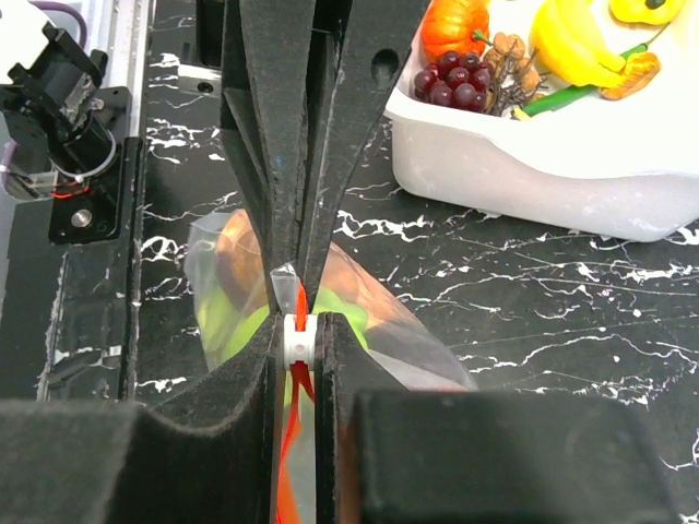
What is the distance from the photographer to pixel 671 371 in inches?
15.81

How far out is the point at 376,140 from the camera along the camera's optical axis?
504mm

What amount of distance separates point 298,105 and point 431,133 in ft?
0.832

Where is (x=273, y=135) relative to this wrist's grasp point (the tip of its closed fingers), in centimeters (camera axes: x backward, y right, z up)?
(1.9, -0.7, 5.3)

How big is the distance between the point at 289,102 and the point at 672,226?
15.83 inches

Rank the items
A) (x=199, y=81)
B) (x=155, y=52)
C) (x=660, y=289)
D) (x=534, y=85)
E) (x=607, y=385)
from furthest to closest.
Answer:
(x=155, y=52) → (x=534, y=85) → (x=660, y=289) → (x=607, y=385) → (x=199, y=81)

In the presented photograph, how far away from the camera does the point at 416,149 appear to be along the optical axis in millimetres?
390

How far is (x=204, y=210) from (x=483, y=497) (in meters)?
0.472

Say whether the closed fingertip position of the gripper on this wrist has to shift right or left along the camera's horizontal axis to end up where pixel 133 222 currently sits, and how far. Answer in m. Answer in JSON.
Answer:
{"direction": "left", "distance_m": 0.205}

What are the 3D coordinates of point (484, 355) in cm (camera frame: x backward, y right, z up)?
(-40.8, 11.5, -8.0)

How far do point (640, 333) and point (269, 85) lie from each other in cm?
41.2

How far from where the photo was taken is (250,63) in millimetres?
122

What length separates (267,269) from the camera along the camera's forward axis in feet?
0.493

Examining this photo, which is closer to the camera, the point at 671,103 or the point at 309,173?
the point at 309,173

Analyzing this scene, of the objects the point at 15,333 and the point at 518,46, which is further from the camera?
the point at 518,46

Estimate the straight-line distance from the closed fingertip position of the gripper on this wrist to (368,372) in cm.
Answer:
5.8

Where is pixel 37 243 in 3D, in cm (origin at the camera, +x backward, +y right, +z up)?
(-45.7, -31.1, 1.8)

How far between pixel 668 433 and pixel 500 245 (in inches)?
7.94

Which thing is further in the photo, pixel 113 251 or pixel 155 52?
pixel 155 52

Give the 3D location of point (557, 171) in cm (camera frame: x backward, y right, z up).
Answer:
(-35.5, 15.3, 6.6)

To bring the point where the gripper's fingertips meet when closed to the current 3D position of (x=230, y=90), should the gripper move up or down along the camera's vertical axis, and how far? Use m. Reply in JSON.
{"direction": "up", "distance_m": 0.077}

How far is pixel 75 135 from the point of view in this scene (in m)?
0.428

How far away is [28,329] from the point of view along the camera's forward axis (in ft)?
1.376

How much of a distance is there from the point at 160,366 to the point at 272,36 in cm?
35.5

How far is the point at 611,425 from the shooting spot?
33 mm

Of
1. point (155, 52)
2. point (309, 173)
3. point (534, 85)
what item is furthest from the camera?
point (155, 52)

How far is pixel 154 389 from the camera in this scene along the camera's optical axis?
398 mm
